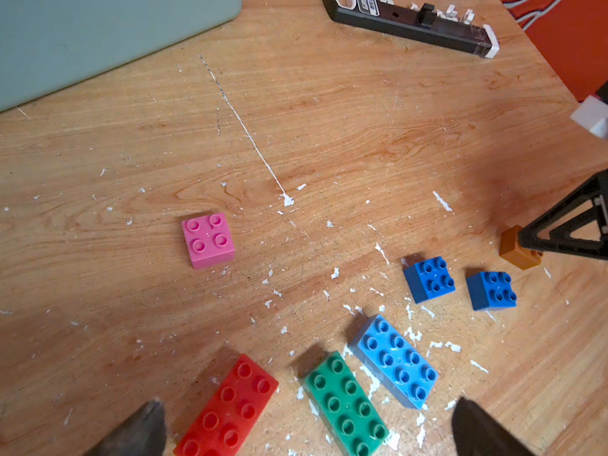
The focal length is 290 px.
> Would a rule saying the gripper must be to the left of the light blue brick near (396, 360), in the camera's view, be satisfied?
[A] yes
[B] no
A
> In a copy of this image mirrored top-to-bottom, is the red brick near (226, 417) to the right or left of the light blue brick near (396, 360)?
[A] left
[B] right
A
